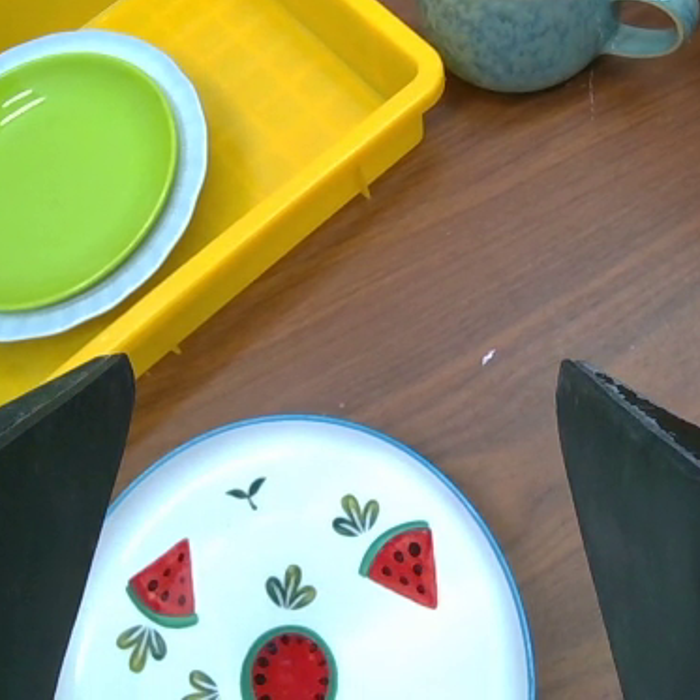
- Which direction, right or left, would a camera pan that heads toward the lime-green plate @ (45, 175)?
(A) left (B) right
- A
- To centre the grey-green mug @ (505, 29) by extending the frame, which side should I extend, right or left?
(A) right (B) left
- A
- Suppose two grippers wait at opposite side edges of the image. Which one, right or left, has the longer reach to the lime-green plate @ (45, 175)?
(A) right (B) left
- A
